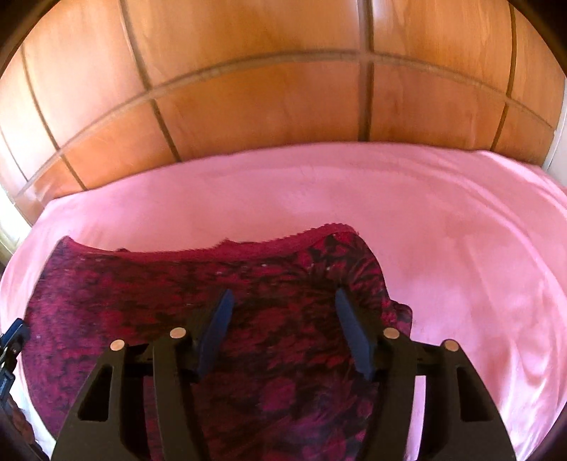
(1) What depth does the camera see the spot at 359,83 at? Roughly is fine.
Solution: 0.28 metres
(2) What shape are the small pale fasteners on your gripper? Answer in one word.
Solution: Round
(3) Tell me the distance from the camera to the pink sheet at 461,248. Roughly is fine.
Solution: 0.18 metres
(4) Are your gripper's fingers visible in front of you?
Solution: Yes, dark gripper fingers reach up from the bottom of the view.
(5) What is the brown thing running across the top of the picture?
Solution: A padded headboard
